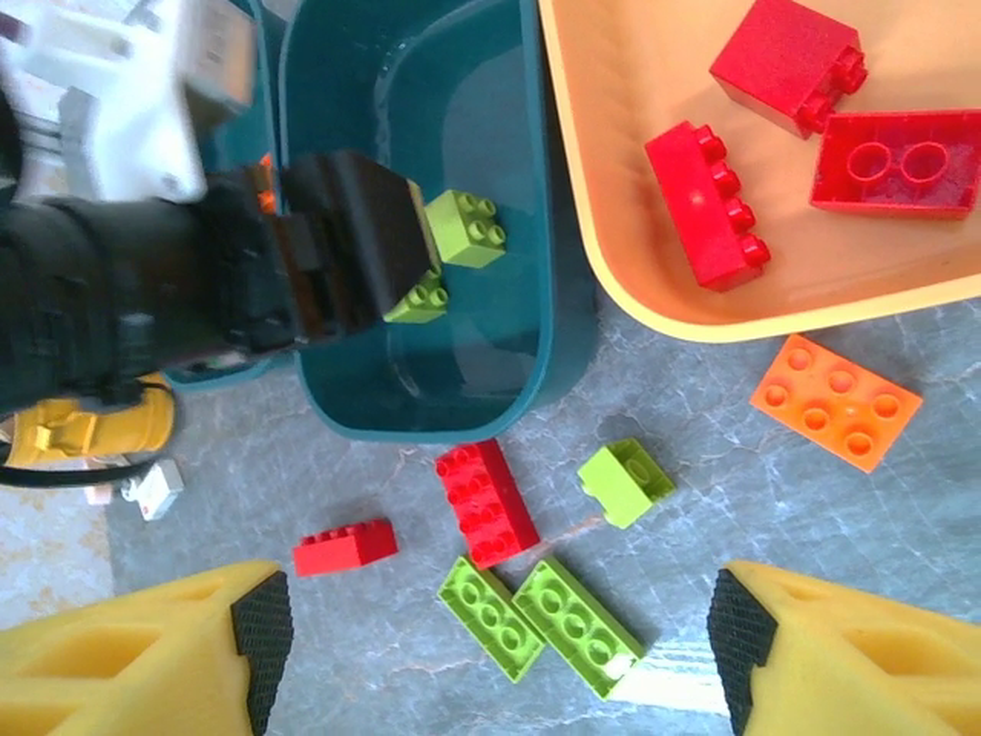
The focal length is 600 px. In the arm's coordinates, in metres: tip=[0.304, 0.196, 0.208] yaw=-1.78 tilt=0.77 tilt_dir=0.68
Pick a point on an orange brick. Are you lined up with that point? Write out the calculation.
Orange brick: at (834, 402)
Spot straight below the gripper: (777, 446)
Offset right in the picture ≈ 0.024 m
Offset up in the picture ≈ 0.019 m
Picture right, in the arm's axes = (cos(yaw), sin(yaw)) = (cos(-1.78), sin(-1.78)) = (-0.208, -0.978)
Picture up, in the arm's axes = (-sin(yaw), cos(yaw)) = (0.978, -0.208)
Move = offset right × picture right + offset up × picture up = 0.024 × (-0.208, -0.978) + 0.019 × (0.978, -0.208) = (0.014, -0.027) m
Target = tip + move = (0.304, 0.196) + (0.014, -0.027) = (0.318, 0.169) m
Distance to move = √(0.014² + (-0.027)²) = 0.030 m
Lined up (within 0.02 m)? 0.030 ≥ 0.02, so no
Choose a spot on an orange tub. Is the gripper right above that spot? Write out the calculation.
Orange tub: at (615, 154)
Spot straight below the gripper: (777, 446)
Offset right in the picture ≈ -0.053 m
Offset up in the picture ≈ 0.121 m
Picture right, in the arm's axes = (cos(yaw), sin(yaw)) = (cos(-1.78), sin(-1.78)) = (-0.208, -0.978)
Picture up, in the arm's axes = (-sin(yaw), cos(yaw)) = (0.978, -0.208)
Move = offset right × picture right + offset up × picture up = -0.053 × (-0.208, -0.978) + 0.121 × (0.978, -0.208) = (0.129, 0.027) m
Target = tip + move = (0.304, 0.196) + (0.129, 0.027) = (0.433, 0.223) m
Distance to move = √(0.129² + 0.027²) = 0.132 m
Lined up (within 0.02 m)? 0.132 ≥ 0.02, so no
